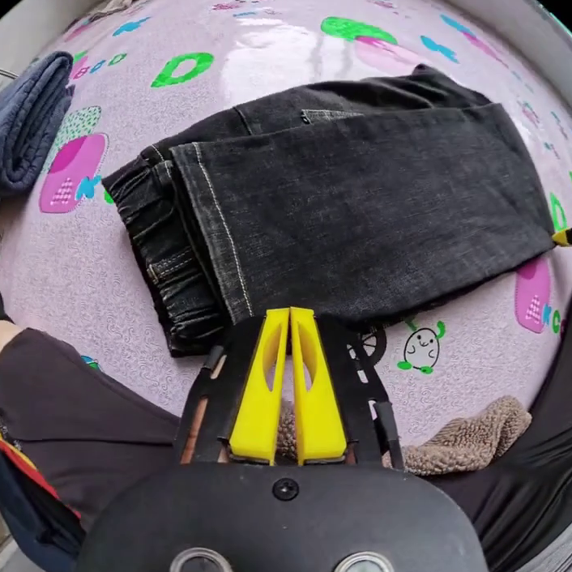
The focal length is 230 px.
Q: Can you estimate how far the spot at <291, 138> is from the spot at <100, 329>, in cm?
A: 23.0
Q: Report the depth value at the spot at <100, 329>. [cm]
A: 16.8
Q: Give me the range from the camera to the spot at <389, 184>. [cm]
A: 16.1
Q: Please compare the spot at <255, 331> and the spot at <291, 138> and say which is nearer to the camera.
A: spot at <255, 331>
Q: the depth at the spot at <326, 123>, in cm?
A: 15.8
